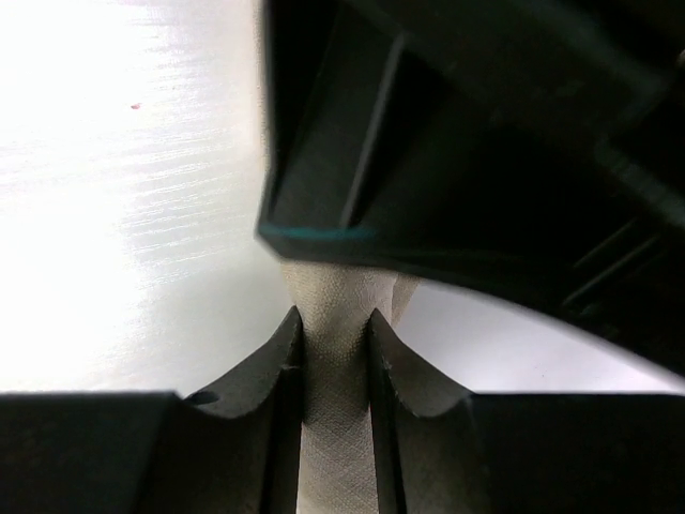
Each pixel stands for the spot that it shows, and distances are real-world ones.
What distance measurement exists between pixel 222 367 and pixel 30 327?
61mm

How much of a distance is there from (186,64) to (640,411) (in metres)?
0.143

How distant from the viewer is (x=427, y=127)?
70 mm

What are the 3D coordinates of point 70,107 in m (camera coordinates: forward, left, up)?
(0.122, 0.080, 0.044)

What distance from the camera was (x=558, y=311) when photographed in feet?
0.206

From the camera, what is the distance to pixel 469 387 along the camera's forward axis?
19.9 cm

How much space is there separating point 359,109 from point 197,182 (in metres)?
0.082

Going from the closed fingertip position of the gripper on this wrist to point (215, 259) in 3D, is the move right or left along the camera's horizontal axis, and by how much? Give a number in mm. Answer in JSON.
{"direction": "left", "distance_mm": 41}

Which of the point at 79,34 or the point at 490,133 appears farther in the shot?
the point at 79,34

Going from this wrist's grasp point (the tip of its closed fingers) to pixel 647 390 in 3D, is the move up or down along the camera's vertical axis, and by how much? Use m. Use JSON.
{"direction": "down", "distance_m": 0.060}

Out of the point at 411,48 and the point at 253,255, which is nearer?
the point at 411,48

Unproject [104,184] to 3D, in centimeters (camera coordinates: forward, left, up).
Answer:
(12.9, 7.3, 2.3)

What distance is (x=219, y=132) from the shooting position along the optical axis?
139 millimetres

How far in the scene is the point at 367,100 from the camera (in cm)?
7.2

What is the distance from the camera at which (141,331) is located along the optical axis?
0.141 meters

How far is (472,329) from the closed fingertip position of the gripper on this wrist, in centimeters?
7.8

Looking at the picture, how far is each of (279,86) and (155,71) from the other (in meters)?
0.074

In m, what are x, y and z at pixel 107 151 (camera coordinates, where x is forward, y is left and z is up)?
(0.128, 0.072, 0.033)

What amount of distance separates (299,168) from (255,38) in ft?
0.245

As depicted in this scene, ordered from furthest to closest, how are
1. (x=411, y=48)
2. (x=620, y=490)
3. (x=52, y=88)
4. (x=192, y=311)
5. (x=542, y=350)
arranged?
(x=542, y=350) → (x=192, y=311) → (x=52, y=88) → (x=411, y=48) → (x=620, y=490)

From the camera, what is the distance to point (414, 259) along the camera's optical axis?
0.079m

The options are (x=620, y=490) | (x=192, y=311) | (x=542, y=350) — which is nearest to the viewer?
(x=620, y=490)

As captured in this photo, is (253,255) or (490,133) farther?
(253,255)

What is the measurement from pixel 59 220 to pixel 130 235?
0.065ft

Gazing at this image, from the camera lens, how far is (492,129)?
0.064 m

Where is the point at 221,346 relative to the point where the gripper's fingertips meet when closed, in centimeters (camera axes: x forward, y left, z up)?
(0.2, 4.1, -1.1)

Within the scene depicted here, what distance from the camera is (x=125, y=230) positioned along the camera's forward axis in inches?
5.25
